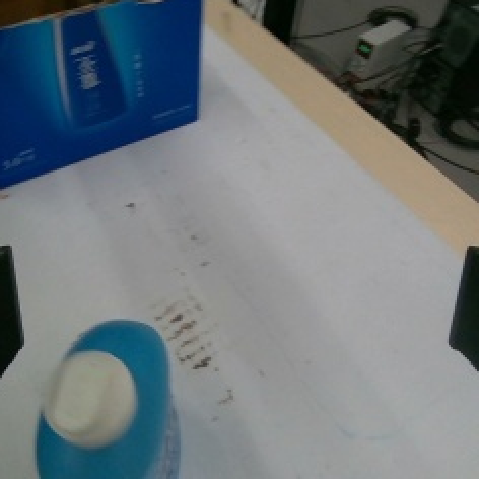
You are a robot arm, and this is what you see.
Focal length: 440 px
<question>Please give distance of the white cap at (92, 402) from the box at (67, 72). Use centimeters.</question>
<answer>33.6 centimeters.</answer>
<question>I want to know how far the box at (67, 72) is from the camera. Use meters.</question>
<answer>0.399 meters.</answer>
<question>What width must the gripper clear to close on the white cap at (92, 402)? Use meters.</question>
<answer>0.031 meters.</answer>
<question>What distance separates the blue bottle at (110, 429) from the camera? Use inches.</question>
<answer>5.9 inches.</answer>
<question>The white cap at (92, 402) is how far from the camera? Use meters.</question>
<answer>0.145 meters.</answer>
